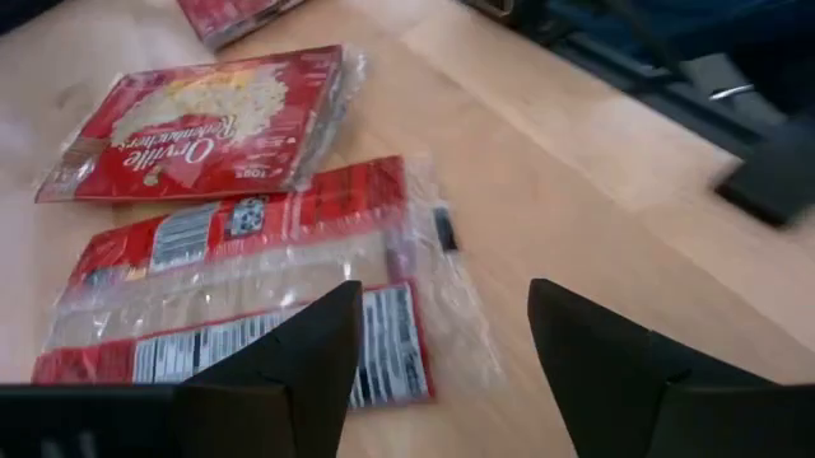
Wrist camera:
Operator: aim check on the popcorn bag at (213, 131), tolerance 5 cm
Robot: no
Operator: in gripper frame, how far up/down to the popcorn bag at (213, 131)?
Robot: up by 3.1 cm
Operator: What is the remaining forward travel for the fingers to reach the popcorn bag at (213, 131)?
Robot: 13.4 cm
